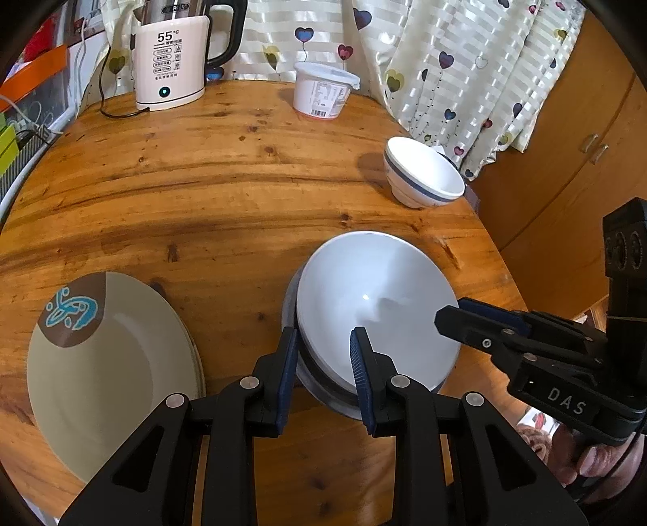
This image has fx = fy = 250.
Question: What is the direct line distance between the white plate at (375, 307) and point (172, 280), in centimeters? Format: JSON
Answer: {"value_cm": 15.9}

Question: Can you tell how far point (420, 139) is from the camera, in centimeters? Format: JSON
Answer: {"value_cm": 80.5}

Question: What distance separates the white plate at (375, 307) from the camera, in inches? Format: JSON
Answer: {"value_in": 6.8}

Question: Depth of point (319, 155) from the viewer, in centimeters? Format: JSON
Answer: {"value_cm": 31.0}

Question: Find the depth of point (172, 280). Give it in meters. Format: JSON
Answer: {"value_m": 0.173}

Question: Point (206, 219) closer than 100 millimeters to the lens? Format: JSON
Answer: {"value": false}

